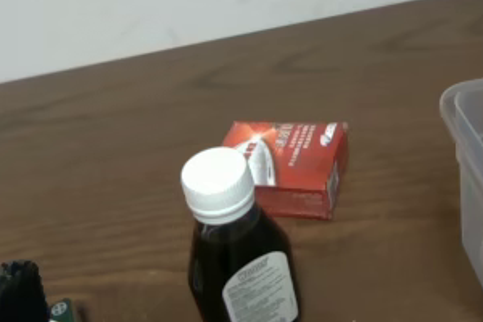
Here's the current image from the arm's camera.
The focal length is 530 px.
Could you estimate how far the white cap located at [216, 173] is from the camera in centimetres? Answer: 22.1 cm
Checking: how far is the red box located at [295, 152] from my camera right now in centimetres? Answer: 35.0 cm
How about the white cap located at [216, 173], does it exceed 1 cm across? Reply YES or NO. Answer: YES
